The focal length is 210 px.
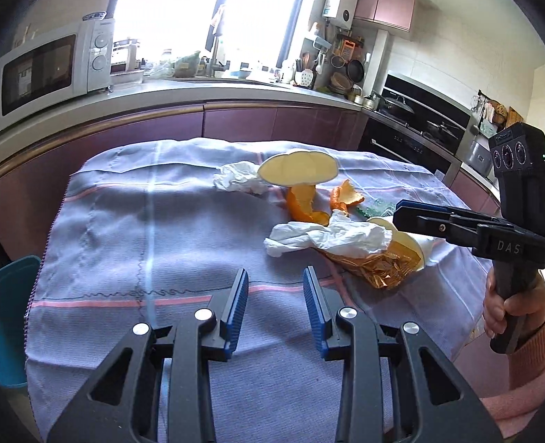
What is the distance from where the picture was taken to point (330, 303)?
3.51 inches

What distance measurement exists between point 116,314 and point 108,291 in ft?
0.066

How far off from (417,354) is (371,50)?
2.434 m

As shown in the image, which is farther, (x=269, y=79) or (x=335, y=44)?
(x=335, y=44)

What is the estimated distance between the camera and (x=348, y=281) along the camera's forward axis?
0.610 ft

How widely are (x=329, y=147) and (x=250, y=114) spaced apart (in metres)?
0.830

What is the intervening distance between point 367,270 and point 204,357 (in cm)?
16.4

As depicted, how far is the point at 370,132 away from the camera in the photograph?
1463 millimetres

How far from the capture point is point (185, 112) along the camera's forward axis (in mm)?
501

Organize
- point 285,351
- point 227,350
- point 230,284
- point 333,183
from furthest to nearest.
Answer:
point 333,183, point 230,284, point 285,351, point 227,350

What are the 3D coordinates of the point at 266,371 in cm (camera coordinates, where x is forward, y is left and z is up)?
(11.3, 0.4, -9.7)

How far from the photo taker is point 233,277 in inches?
6.35

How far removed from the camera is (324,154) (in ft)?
0.734

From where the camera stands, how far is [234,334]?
0.076 metres

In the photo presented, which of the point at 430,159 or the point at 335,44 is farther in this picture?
the point at 335,44

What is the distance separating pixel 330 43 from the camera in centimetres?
140.3

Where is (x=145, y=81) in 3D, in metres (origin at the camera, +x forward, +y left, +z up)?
(0.627, 0.537, 0.584)
